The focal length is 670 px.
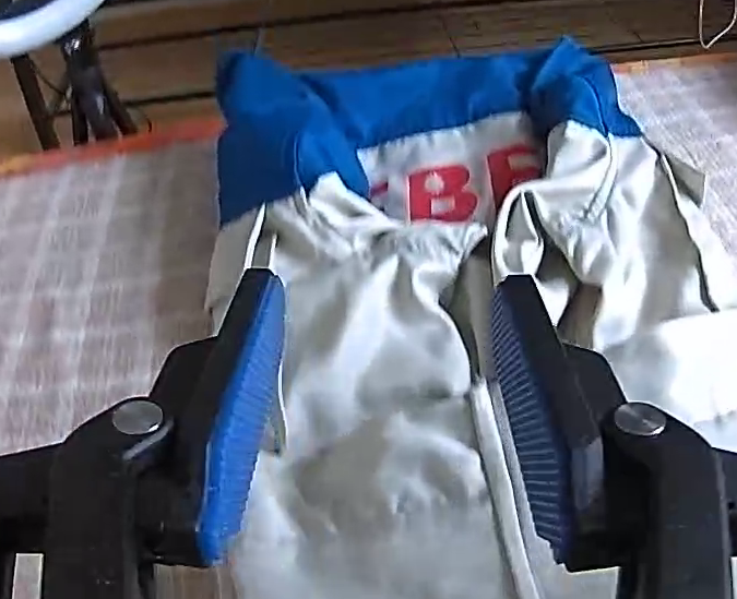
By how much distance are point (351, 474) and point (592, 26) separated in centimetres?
110.9

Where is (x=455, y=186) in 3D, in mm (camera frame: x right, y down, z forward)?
(57, -73, 432)

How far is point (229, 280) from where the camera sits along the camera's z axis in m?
0.367

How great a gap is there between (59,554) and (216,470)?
23 mm

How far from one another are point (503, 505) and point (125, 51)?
47.74 inches

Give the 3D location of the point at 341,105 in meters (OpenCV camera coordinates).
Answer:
(-0.019, -0.134, 0.452)

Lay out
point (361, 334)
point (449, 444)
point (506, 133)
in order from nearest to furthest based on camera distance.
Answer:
point (449, 444) < point (361, 334) < point (506, 133)

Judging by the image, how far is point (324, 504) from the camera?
11.29 inches

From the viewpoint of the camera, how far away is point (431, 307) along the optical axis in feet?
1.090

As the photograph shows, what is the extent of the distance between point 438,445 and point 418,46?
97.6cm

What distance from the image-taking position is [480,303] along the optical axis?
0.337 m

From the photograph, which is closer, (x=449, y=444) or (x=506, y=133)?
(x=449, y=444)

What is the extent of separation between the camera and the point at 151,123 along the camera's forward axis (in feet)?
3.456

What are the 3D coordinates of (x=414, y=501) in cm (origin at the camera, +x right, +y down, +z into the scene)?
(1.9, 8.9, 28.4)

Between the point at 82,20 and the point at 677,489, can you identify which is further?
the point at 82,20

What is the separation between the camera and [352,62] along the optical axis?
110.1 centimetres

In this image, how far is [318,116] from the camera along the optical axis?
0.424 meters

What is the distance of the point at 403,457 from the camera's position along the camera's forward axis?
291 mm

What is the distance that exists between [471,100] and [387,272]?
0.188 metres

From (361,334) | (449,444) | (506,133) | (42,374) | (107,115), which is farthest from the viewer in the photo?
(107,115)

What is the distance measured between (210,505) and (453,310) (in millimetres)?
275

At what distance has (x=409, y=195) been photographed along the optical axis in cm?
43.7
